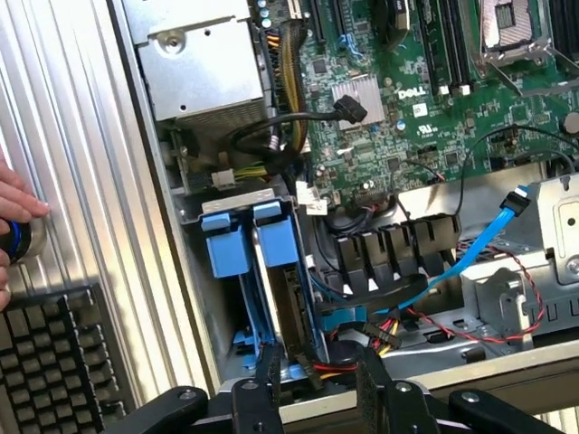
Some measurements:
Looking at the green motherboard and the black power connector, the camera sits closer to the black power connector.
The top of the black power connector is 10 cm above the tabletop.
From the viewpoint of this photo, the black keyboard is 36 cm away.
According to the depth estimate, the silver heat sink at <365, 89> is 33 cm from the camera.
